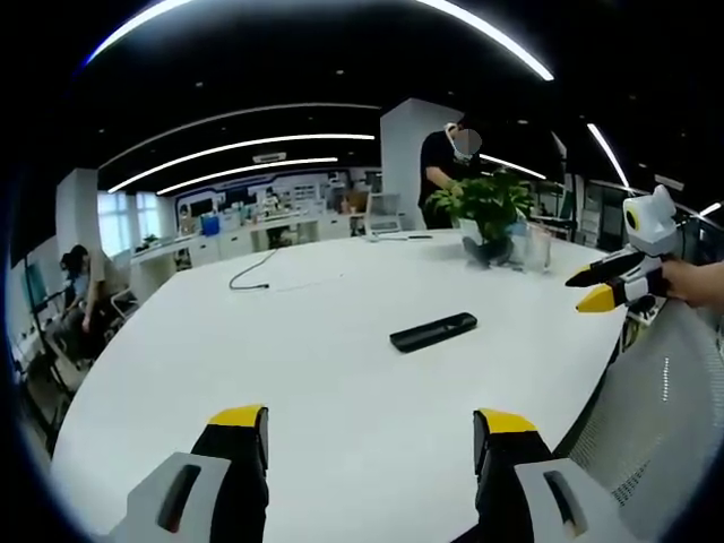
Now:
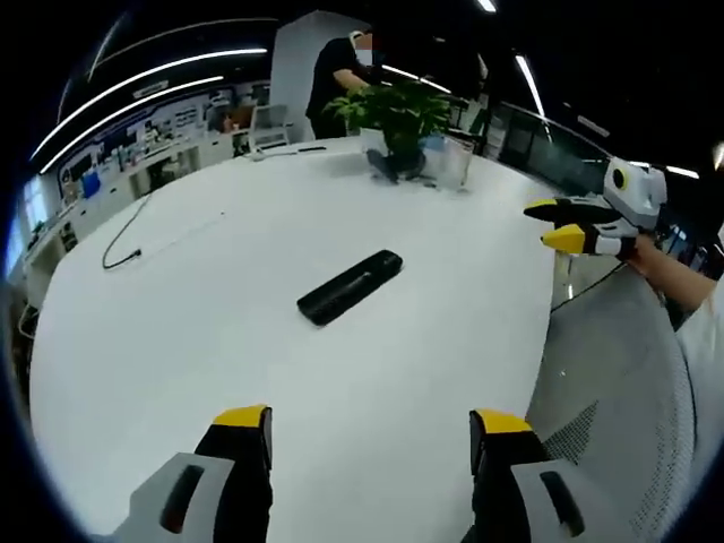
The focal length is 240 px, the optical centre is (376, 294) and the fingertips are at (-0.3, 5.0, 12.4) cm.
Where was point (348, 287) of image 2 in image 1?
[431, 332]
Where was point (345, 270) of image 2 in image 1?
[432, 322]
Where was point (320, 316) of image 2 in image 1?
[406, 347]
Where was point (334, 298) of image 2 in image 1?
[419, 337]
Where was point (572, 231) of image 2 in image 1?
[601, 290]
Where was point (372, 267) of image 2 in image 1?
[453, 322]
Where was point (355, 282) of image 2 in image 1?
[438, 330]
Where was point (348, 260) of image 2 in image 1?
[435, 316]
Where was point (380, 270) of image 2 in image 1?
[459, 325]
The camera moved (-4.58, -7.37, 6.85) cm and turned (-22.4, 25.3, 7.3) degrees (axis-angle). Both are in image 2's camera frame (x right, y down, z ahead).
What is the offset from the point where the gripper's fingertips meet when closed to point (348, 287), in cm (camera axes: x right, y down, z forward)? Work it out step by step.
Match in image 1: (431, 332)
Lens distortion: small
With the camera's turn undone = (431, 332) rotated by (22.4, -25.3, -7.3) degrees = (320, 235)
Shift in y = 235 - 287 = -52 px
Pixels from centre = 235 - 294 = -59 px
Depth = (focal length * move down - pixels from centre * move ahead) / shift = (240 * (-7.37) - (-59) * 6.85) / (-52) = (-1768.8 - (-404.15)) / (-52) = -1364.65 / (-52) = 26.2 cm
Right of the camera = (x - centre x) * depth / focal length = (348 - 376) * 26.2 / 240 = -3.1 cm
Down from the camera = (y - centre y) * depth / focal length = (287 - 294) * 26.2 / 240 = -0.8 cm
From the fingertips = (right, down, depth) - fingertips = (-3.1, -0.8, 26.2) - (-0.3, 5.0, 12.4) = (-2.8, -5.8, 13.8) cm
Between the fingers? no
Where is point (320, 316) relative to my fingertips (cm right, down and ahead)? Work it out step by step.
Match in image 1: (406, 347)
Lens distortion: small
With the camera's turn undone = (406, 347) rotated by (22.4, -25.3, -7.3) degrees = (297, 254)
Shift in y = 254 - 316 = -62 px
Pixels from centre = 254 - 294 = -40 px
Depth = (focal length * move down - pixels from centre * move ahead) / shift = (240 * (-7.37) - (-40) * 6.85) / (-62) = (-1768.8 - (-274)) / (-62) = -1494.8 / (-62) = 24.1 cm
Right of the camera = (x - centre x) * depth / focal length = (320 - 376) * 24.1 / 240 = -5.6 cm
Down from the camera = (y - centre y) * depth / focal length = (316 - 294) * 24.1 / 240 = 2.2 cm
From the fingertips = (right, down, depth) - fingertips = (-5.6, 2.2, 24.1) - (-0.3, 5.0, 12.4) = (-5.3, -2.8, 11.7) cm
Between the fingers? no
